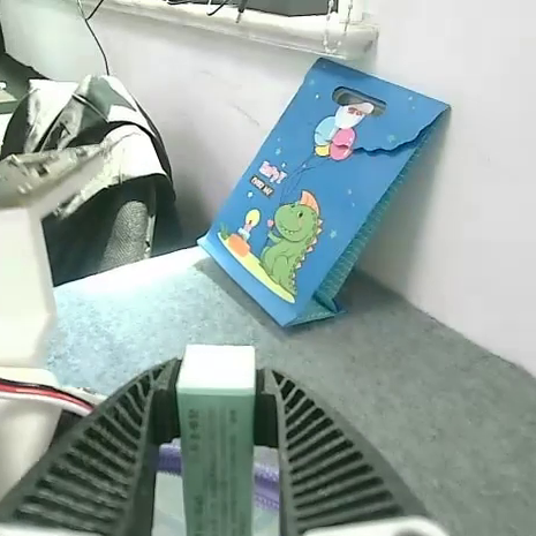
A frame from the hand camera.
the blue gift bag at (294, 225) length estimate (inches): 10
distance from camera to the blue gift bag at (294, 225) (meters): 0.54
